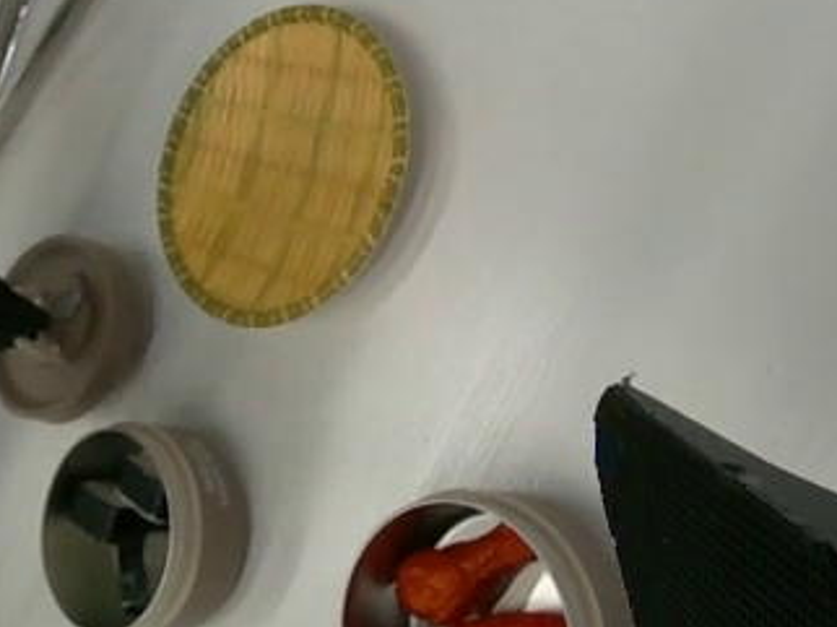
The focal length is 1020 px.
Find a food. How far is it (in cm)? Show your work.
Position in the image: (450, 581)
Opposite edges: (452, 547), (483, 609)
Apparent span = sqrt((483 - 452)**2 + (609 - 547)**2) = 69 px
Real span ~ 2.9 cm
Depth = focal length * real span / apparent span = 1020 * 2.9 / 69 = 42.9 cm
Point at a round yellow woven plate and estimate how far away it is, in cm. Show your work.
Position in the image: (284, 165)
Opposite edges: (211, 310), (356, 19)
Apparent span = sqrt((356 - 211)**2 + (310 - 19)**2) = 325 px
Real span ~ 17.6 cm
Depth = focal length * real span / apparent span = 1020 * 17.6 / 325 = 55.2 cm
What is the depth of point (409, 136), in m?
0.51
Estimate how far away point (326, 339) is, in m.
0.54
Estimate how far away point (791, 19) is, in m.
0.41
